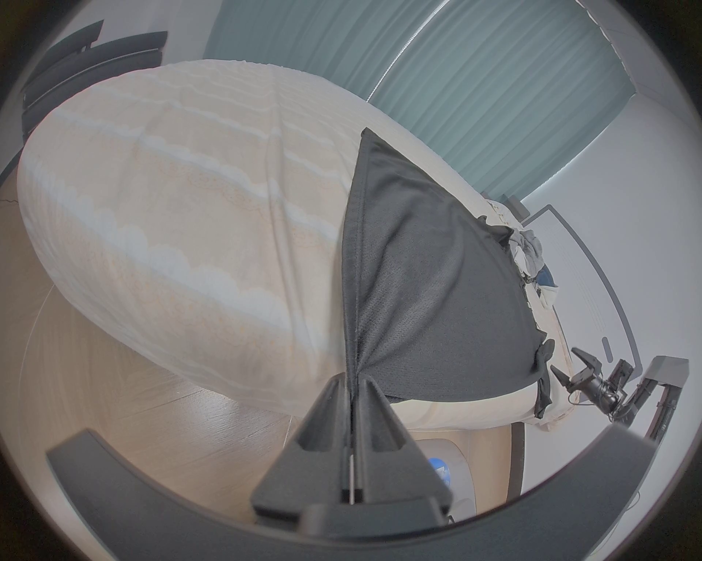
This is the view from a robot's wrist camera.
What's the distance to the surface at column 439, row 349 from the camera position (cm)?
The surface at column 439, row 349 sits about 13.8 centimeters away.
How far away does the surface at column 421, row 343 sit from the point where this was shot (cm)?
Depth: 13.1 centimeters.
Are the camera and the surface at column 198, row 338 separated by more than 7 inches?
no
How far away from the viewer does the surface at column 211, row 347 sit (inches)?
Looks like 3.3 inches.
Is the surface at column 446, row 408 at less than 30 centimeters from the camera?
yes
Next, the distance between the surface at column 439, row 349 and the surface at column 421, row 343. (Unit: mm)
About 22 millimeters, straight-line.
